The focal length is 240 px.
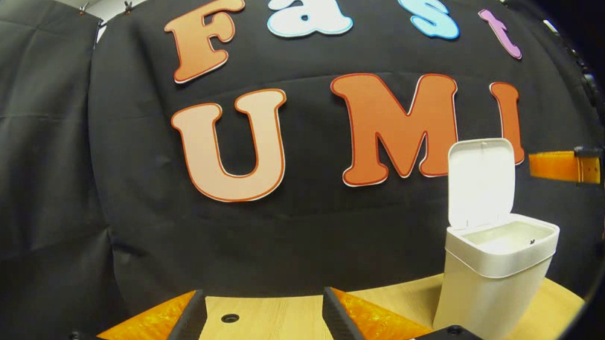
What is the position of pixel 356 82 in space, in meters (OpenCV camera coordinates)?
(0.142, -0.246, 0.550)

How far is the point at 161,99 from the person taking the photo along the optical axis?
0.595m

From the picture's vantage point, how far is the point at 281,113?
57.5cm

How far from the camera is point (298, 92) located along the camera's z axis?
0.565 meters

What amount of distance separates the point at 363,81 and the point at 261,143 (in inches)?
12.42

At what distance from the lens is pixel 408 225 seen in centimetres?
56.3

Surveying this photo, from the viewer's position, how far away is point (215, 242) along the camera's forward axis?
617 millimetres

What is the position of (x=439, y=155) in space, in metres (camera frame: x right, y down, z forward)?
(0.357, -0.050, 0.545)

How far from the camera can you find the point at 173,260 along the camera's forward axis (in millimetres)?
594

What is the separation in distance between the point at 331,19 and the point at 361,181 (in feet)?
1.715

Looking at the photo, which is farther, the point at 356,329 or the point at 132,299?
the point at 132,299

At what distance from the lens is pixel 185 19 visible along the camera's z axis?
0.564m

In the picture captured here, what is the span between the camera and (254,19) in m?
0.561

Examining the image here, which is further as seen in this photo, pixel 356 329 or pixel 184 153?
pixel 184 153

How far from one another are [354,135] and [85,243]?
78.6 cm

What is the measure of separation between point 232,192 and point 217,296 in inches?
15.54
